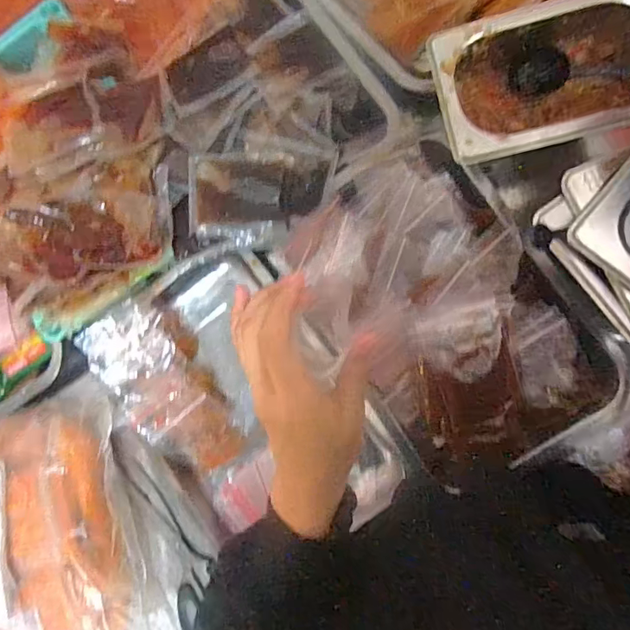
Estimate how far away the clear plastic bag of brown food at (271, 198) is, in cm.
44.6
